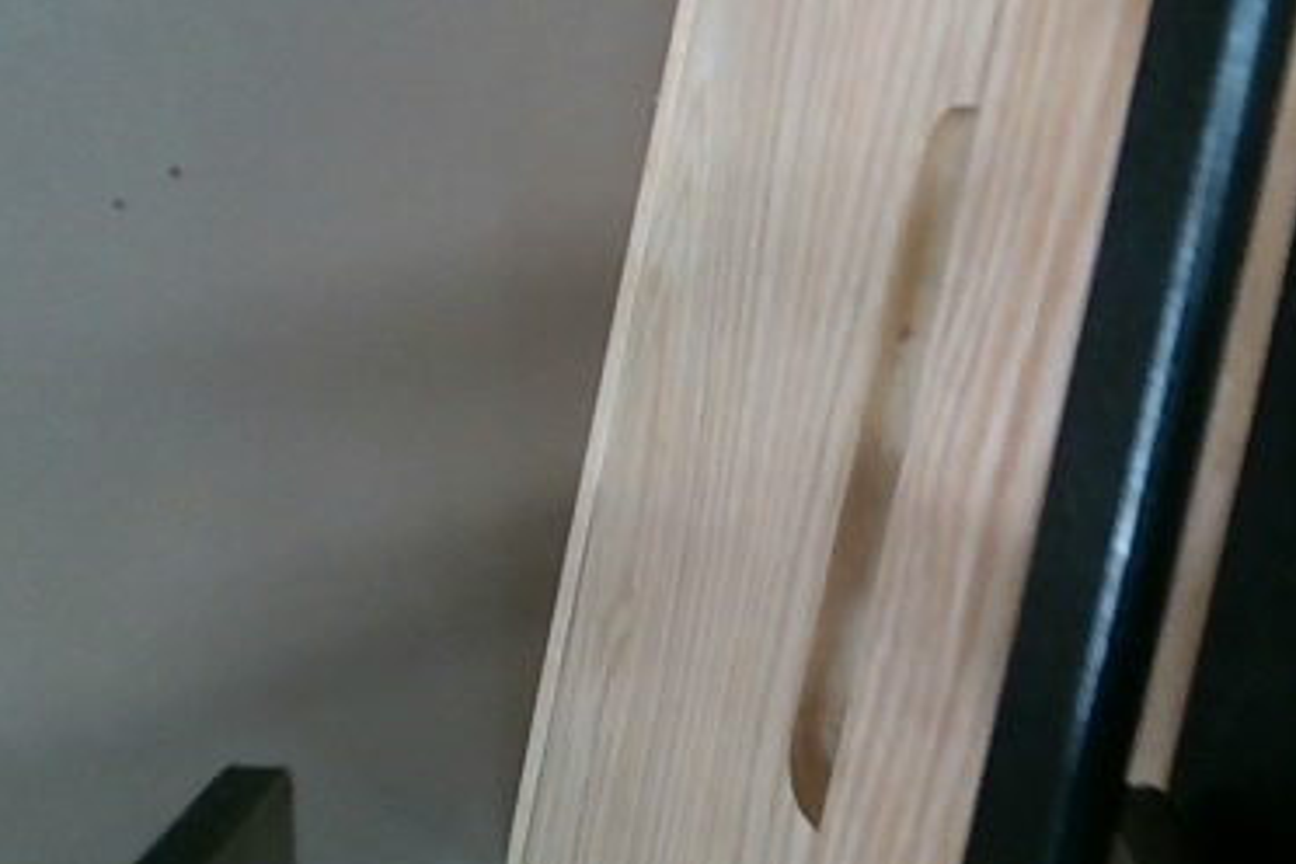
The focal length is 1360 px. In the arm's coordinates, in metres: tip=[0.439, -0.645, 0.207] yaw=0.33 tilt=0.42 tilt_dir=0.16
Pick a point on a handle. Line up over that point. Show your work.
Handle: pixel (1137, 451)
Where the gripper would land: (409, 344)
Offset right in the image ≈ 0.017 m
Offset up in the image ≈ 0.052 m (as if seen from straight overhead; perspective puts the point's pixel below the landing spot)
Image right, in the arm's axes = (cos(yaw), sin(yaw)) = (cos(0.33), sin(0.33)) = (0.946, 0.324)
Image up, in the arm's axes = (-sin(yaw), cos(yaw)) = (-0.324, 0.946)
Move = offset right × image right + offset up × image up = 0.017 × (0.946, 0.324) + 0.052 × (-0.324, 0.946) = (-0.001, 0.055) m
Goal = tip + move = (0.439, -0.645) + (-0.001, 0.055) = (0.438, -0.590) m
Length of the move = √((-0.001)² + 0.055²) = 0.055 m
Already lined up (within 0.02 m)? 0.055 ≥ 0.02, so no
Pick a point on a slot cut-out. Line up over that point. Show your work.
Slot cut-out: pixel (876, 451)
Where the gripper would land: (409, 344)
Offset right in the image ≈ 0.051 m
Offset up in the image ≈ 0.012 m (as if seen from straight overhead; perspective puts the point's pixel below the landing spot)
Image right, in the arm's axes = (cos(yaw), sin(yaw)) = (cos(0.33), sin(0.33)) = (0.946, 0.324)
Image up, in the arm's axes = (-sin(yaw), cos(yaw)) = (-0.324, 0.946)
Move = offset right × image right + offset up × image up = 0.051 × (0.946, 0.324) + 0.012 × (-0.324, 0.946) = (0.044, 0.028) m
Goal = tip + move = (0.439, -0.645) + (0.044, 0.028) = (0.483, -0.617) m
Length of the move = √(0.044² + 0.028²) = 0.052 m
Already lined up (within 0.02 m)? 0.052 ≥ 0.02, so no
